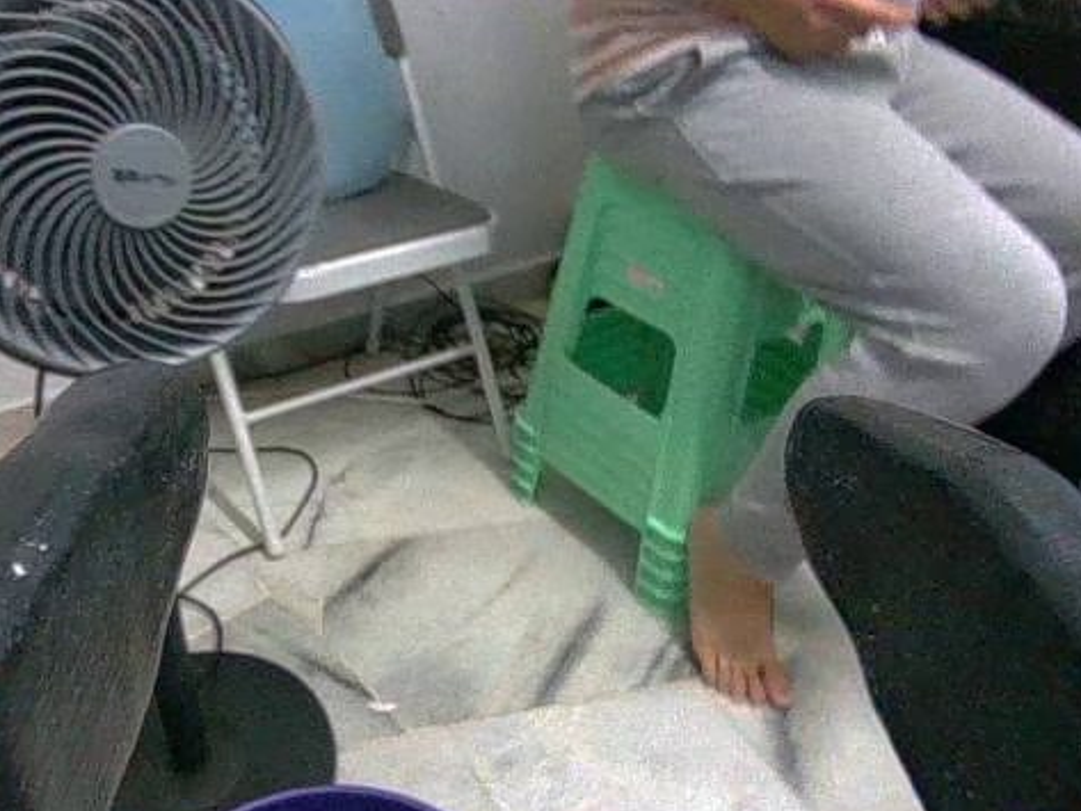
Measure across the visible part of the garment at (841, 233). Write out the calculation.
Physical size ≈ 41.8 cm
Opposite edges: (700, 51), (985, 417)
Apparent size = sqrt((985 - 700)^2 + (417 - 51)^2) = 464 px
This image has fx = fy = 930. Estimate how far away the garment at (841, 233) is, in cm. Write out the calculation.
Distance from the camera = focal length * physical size / apparent size = 930 * 41.8 / 464 = 83.8 cm
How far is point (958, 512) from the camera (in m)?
0.07
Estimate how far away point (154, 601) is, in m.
0.09
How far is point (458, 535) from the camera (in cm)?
123.5
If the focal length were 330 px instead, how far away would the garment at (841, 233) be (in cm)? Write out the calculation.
Distance from the camera = focal length * physical size / apparent size = 330 * 41.8 / 464 = 29.7 cm
